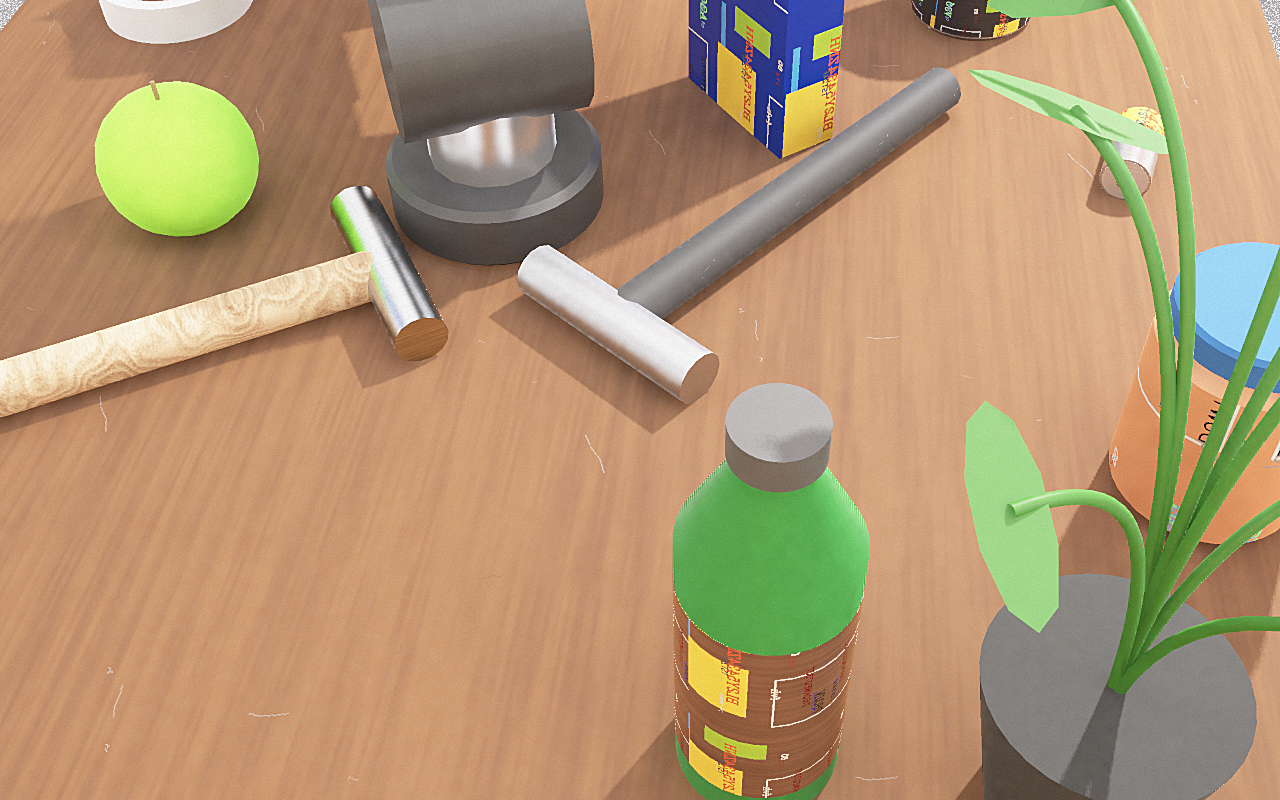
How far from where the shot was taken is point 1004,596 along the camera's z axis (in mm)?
324

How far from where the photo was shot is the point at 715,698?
1.460 feet

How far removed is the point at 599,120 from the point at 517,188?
0.117 m

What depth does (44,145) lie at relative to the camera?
78.5 cm

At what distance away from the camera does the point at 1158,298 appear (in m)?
0.358

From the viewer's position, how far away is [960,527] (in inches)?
22.89

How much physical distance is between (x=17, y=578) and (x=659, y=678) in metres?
0.274

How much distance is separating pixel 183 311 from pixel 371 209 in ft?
0.354

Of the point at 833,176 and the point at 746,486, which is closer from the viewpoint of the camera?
the point at 746,486

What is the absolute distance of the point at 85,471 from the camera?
2.021 ft

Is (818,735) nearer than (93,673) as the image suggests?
Yes

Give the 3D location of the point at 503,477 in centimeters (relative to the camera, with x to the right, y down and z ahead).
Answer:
(-6.0, 3.4, 60.7)

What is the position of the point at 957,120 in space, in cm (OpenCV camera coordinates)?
(18.0, -15.9, 77.8)

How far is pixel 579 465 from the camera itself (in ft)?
2.003

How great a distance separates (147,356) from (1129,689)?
452 mm

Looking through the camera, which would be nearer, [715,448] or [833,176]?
[715,448]

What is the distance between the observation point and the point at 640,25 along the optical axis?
854mm
